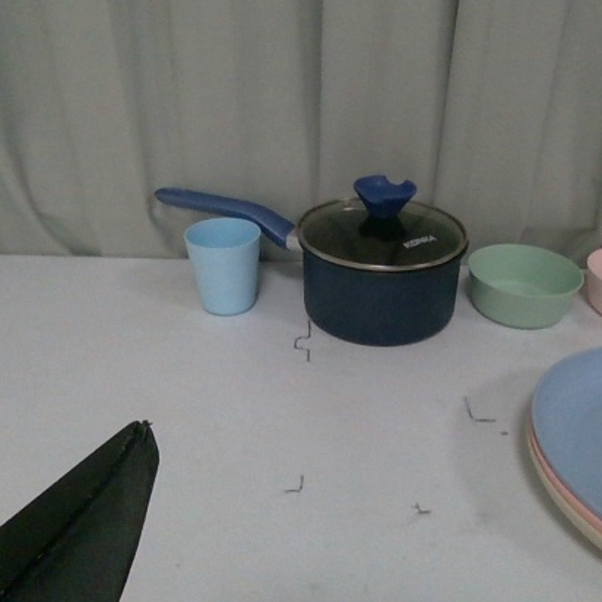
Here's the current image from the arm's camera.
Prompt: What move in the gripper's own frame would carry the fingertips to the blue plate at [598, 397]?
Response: 21.2 centimeters to the right, 23.9 centimeters down, 30.2 centimeters forward

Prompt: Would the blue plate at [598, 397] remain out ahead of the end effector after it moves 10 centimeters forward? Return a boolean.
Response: true

